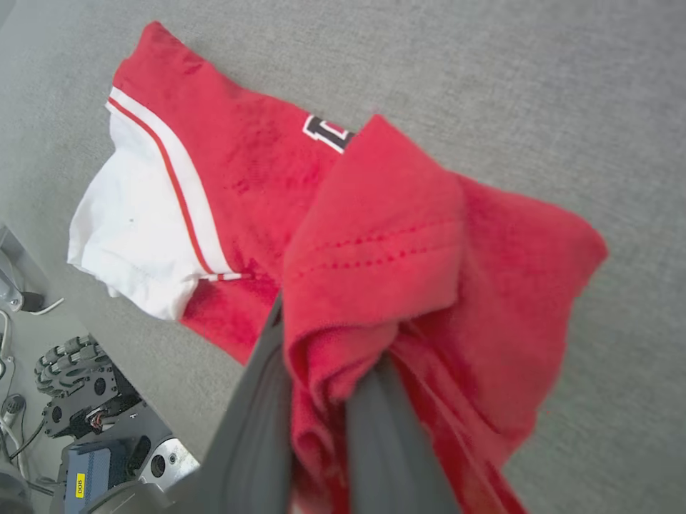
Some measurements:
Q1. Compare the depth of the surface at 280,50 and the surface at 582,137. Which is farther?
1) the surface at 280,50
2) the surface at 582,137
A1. 1

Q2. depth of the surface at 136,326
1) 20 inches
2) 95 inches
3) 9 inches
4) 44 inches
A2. 3

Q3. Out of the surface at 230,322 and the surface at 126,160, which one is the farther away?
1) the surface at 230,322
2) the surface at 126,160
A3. 2

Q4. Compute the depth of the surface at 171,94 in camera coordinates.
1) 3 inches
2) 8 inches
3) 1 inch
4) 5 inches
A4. 2

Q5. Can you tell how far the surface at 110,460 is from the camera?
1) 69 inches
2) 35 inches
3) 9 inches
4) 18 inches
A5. 4

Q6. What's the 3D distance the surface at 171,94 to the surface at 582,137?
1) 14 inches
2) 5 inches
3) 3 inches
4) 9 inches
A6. 4

